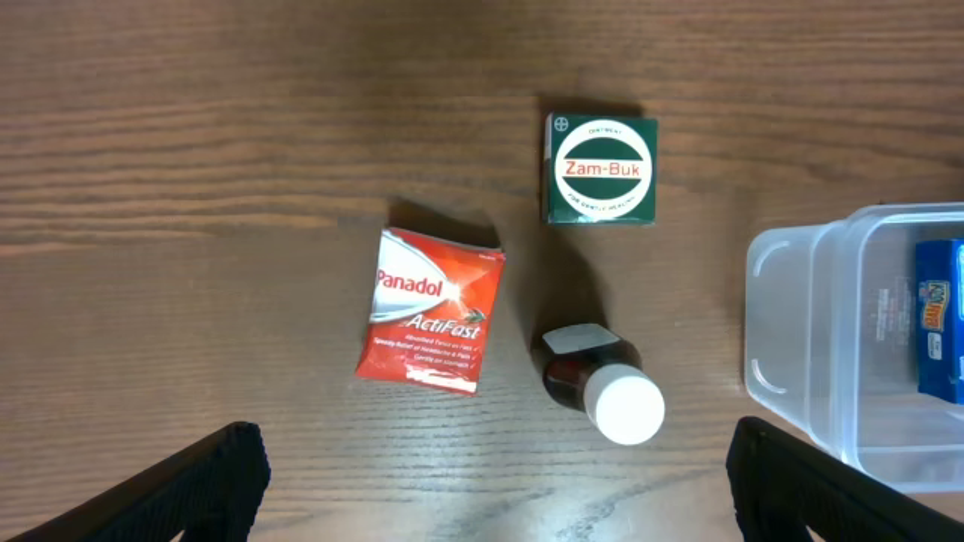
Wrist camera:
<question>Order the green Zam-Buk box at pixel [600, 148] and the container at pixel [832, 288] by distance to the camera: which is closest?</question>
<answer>The container.</answer>
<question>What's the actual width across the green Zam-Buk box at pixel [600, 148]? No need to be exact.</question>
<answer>6 cm.</answer>
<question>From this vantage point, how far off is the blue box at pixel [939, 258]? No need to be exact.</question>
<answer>30 cm.</answer>
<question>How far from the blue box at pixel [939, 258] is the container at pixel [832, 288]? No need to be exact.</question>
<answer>14 cm.</answer>
